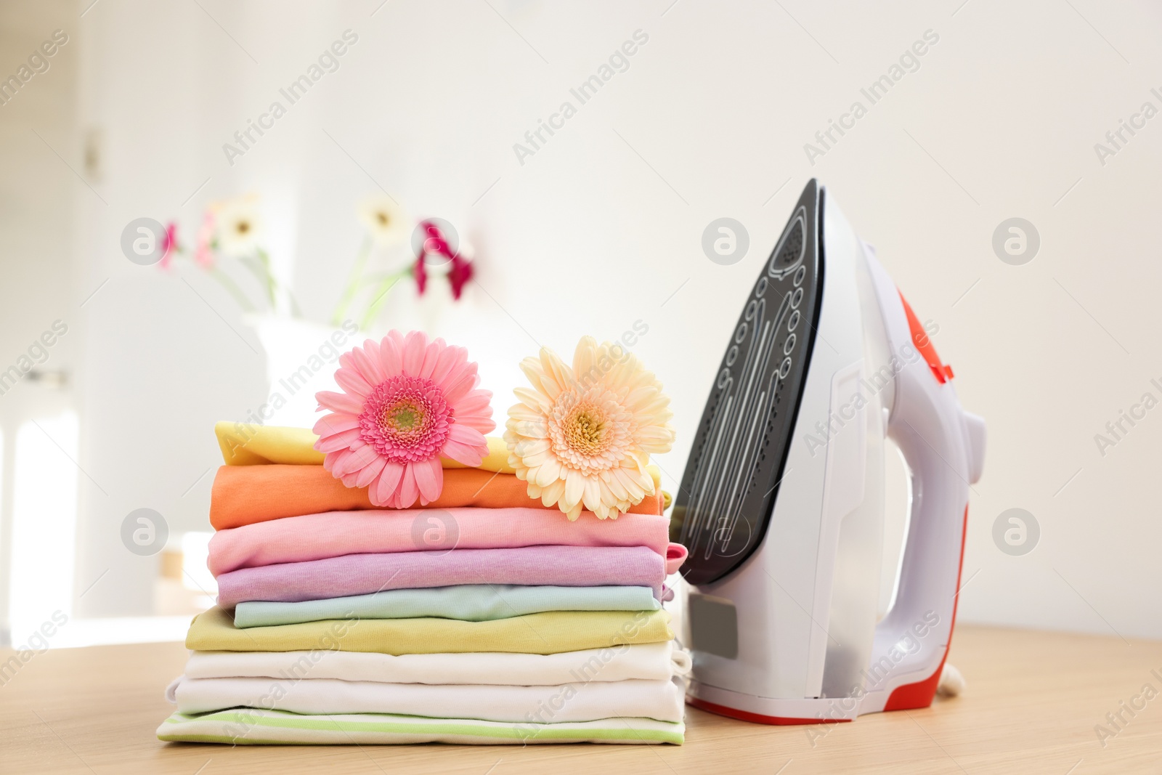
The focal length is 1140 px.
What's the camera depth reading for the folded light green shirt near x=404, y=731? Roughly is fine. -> 22 inches.
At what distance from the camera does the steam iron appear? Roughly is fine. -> 24 inches.
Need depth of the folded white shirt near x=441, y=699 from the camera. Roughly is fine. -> 22 inches.
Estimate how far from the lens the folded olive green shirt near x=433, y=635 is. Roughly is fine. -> 22 inches.
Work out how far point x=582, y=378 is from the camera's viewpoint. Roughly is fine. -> 24 inches.
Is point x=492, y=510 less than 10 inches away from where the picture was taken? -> Nope.
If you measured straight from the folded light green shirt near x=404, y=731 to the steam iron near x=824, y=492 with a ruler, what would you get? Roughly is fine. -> 10 inches.
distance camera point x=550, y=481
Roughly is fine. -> 23 inches.
